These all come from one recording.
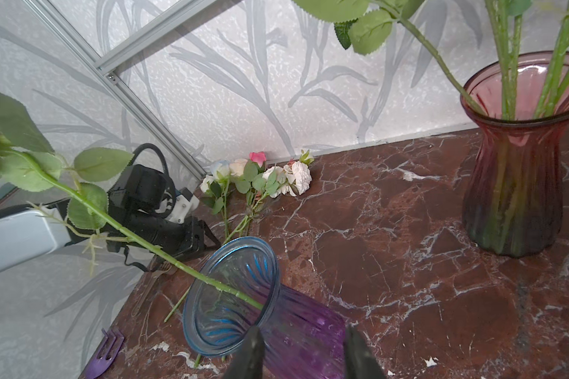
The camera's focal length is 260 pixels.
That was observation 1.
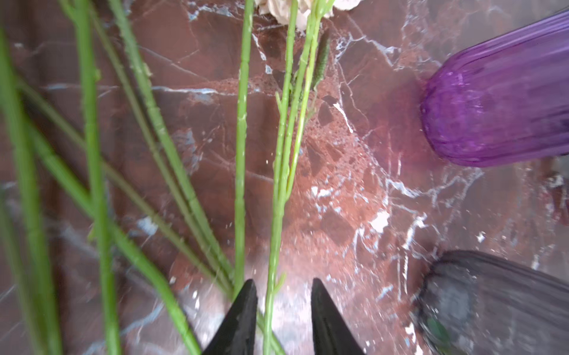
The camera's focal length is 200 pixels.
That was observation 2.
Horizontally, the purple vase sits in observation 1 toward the right.
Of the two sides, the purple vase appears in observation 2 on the right.
